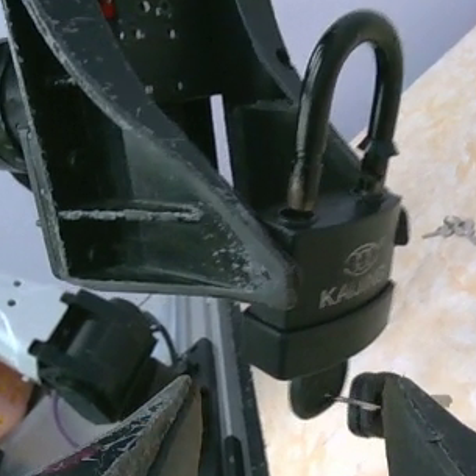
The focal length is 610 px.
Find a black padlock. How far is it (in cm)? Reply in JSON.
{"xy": [337, 236], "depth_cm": 17.2}
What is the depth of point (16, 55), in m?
0.169
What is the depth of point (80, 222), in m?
0.189
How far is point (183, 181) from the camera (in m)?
0.170
